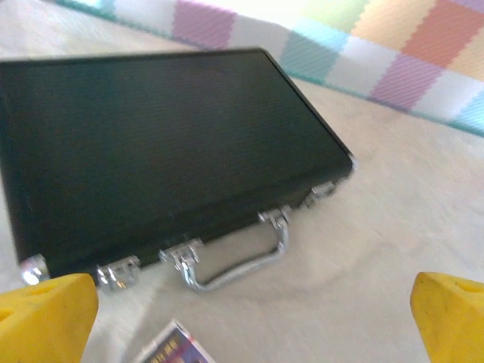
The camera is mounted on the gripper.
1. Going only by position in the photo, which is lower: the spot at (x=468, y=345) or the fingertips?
the spot at (x=468, y=345)
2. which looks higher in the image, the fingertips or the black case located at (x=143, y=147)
the black case located at (x=143, y=147)
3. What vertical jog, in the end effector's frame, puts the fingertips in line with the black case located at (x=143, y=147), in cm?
down: 2.0 cm
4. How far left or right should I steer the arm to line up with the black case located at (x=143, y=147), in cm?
left: 8.6 cm
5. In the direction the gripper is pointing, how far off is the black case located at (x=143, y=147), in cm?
16.8 cm
